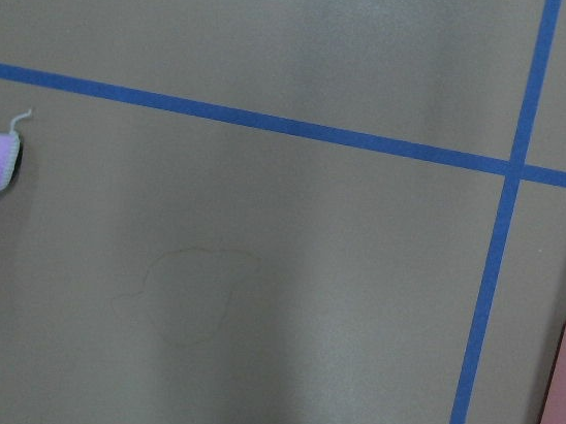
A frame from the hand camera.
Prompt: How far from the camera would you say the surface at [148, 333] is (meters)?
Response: 0.331 m

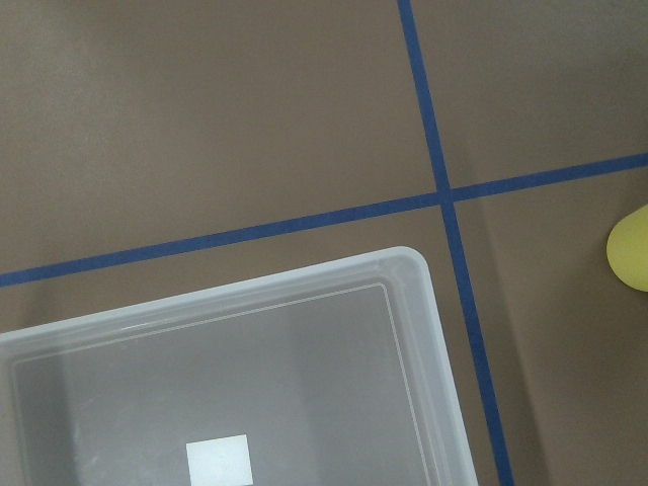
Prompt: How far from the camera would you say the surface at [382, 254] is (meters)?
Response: 0.252 m

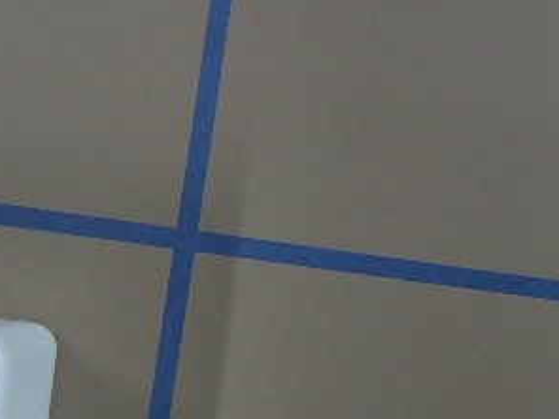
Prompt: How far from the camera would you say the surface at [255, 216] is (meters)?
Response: 0.423 m

